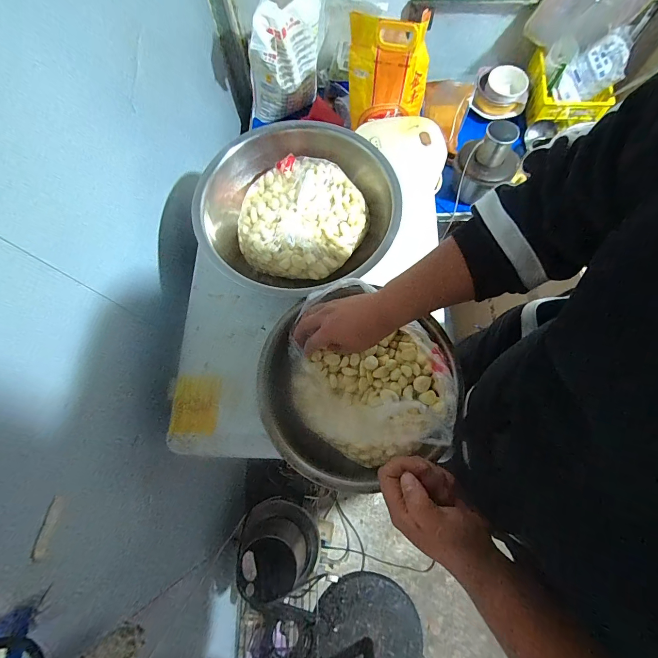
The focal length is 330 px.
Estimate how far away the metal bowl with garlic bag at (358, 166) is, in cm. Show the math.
Endpoints: (190, 210), (402, 210)
Real size ≈ 43.1 cm
Size in pixels = 402 − 190 = 212 px
Distance = focal length × real size / size in pixels = 330 × 43.1 / 212 = 67.1 cm
